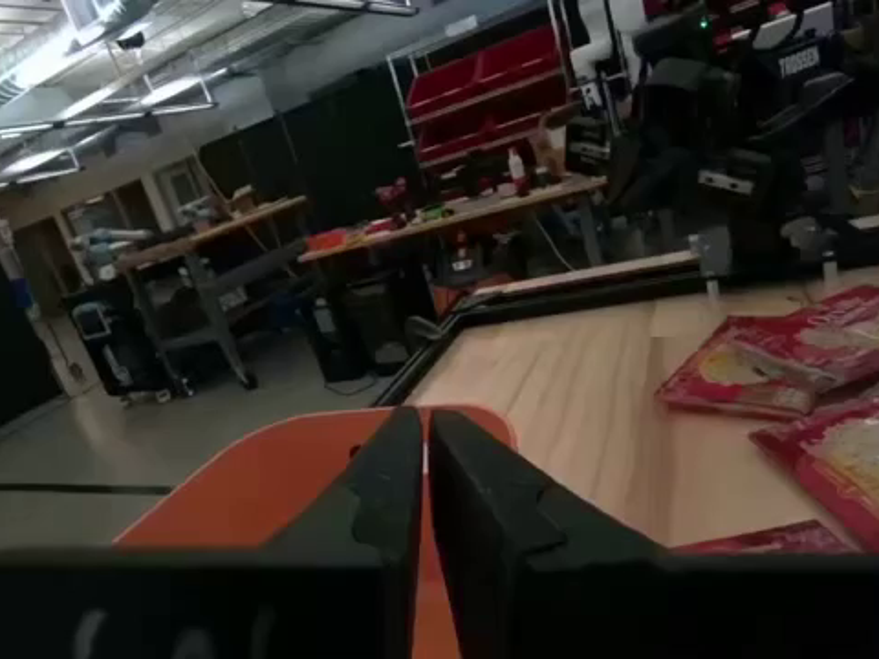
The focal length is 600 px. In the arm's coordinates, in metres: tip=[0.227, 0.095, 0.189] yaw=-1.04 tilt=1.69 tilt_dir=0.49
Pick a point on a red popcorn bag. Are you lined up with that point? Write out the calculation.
Red popcorn bag: pixel (718, 383)
Spot straight below the gripper: below the image
Offset right in the image ≈ 0.217 m
Offset up in the image ≈ 0.338 m
Image right, in the arm's axes = (cos(yaw), sin(yaw)) = (cos(-1.04), sin(-1.04)) = (0.506, -0.862)
Image up, in the arm's axes = (-sin(yaw), cos(yaw)) = (0.862, 0.506)
Move = offset right · image right + offset up · image up = 0.217 · (0.506, -0.862) + 0.338 · (0.862, 0.506) = (0.401, -0.016) m
Goal = tip + move = (0.227, 0.095) + (0.401, -0.016) = (0.628, 0.079) m
Length of the move = √(0.401² + (-0.016)²) = 0.401 m
Lined up (within 0.02 m)? 0.401 ≥ 0.02, so no
